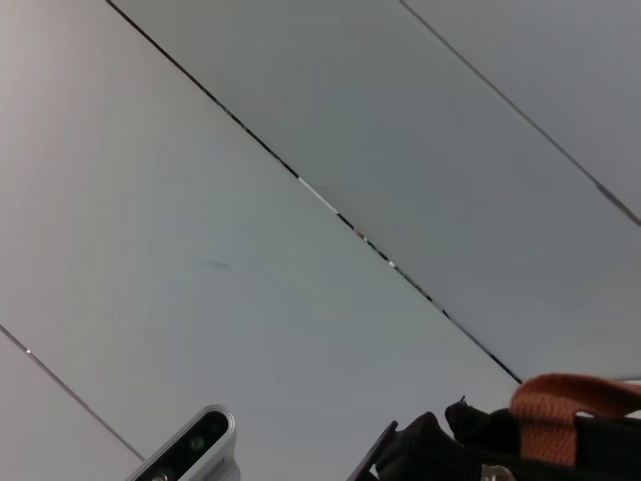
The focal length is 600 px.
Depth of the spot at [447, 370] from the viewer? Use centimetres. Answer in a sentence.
The z-distance from the camera to the spot at [447, 370] is 83.0 cm.
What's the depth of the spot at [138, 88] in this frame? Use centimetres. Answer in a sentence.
The distance from the camera to the spot at [138, 88] is 82.0 cm.
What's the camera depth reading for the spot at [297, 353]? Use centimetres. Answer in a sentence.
From the look of it, the spot at [297, 353] is 79.4 cm from the camera.
